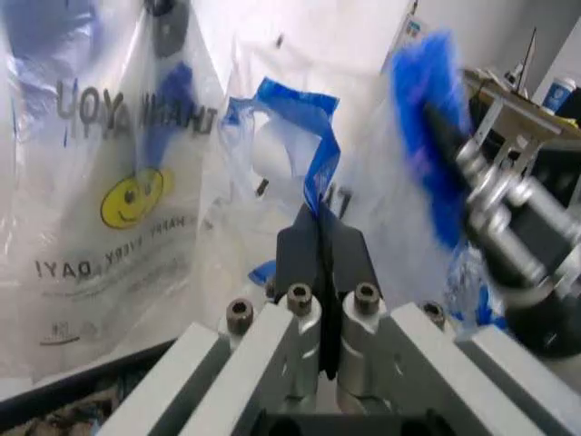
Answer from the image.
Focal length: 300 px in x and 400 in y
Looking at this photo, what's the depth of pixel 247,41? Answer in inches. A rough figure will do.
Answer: About 17 in
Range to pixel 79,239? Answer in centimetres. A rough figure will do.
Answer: About 32 cm
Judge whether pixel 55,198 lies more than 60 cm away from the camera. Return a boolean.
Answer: False
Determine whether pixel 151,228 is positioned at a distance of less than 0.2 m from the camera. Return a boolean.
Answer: False
